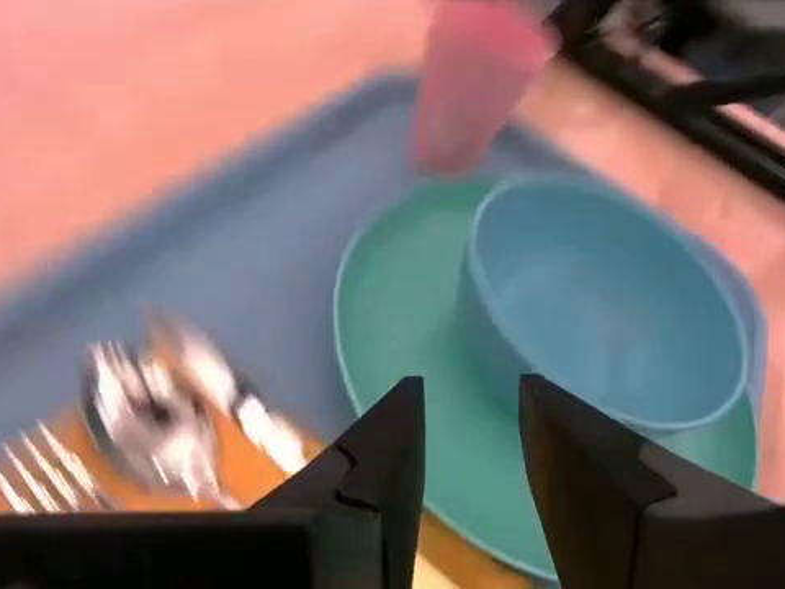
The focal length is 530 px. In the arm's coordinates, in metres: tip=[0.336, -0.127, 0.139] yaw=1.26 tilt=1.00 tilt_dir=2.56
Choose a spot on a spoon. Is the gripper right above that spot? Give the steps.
Spoon: at (149, 424)
Where the gripper would land: (304, 531)
Gap right in the image: about -0.071 m
Gap up in the image: about 0.036 m
Image right, in the arm's axes = (cos(yaw), sin(yaw)) = (cos(1.26), sin(1.26)) = (0.306, 0.952)
Image up, in the arm's axes = (-sin(yaw), cos(yaw)) = (-0.952, 0.306)
Move = gap right * image right + gap up * image up = -0.071 * (0.306, 0.952) + 0.036 * (-0.952, 0.306) = (-0.056, -0.057) m
Target = tip + move = (0.336, -0.127) + (-0.056, -0.057) = (0.280, -0.184) m
Distance to move = sqrt((-0.056)^2 + (-0.057)^2) = 0.080 m
Lined up (within 0.02 m)? 0.080 >= 0.02, so no
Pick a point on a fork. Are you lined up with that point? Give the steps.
Fork: at (66, 491)
Where the gripper would land: (304, 531)
Gap right in the image: about -0.094 m
Gap up in the image: about 0.007 m
Image right, in the arm's axes = (cos(yaw), sin(yaw)) = (cos(1.26), sin(1.26)) = (0.306, 0.952)
Image up, in the arm's axes = (-sin(yaw), cos(yaw)) = (-0.952, 0.306)
Move = gap right * image right + gap up * image up = -0.094 * (0.306, 0.952) + 0.007 * (-0.952, 0.306) = (-0.035, -0.087) m
Target = tip + move = (0.336, -0.127) + (-0.035, -0.087) = (0.301, -0.214) m
Distance to move = sqrt((-0.035)^2 + (-0.087)^2) = 0.094 m
Lined up (within 0.02 m)? 0.094 >= 0.02, so no
